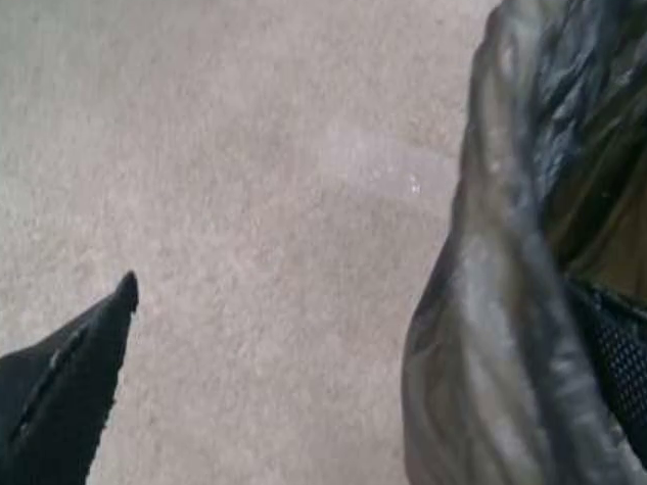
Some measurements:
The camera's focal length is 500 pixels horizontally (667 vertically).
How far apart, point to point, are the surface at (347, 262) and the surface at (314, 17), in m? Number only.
0.213

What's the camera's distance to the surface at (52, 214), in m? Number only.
0.389

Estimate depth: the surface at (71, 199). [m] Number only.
0.396

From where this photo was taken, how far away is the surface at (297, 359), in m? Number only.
0.334

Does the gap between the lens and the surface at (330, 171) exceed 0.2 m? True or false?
True

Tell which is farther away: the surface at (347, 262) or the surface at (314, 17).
surface at (314, 17)

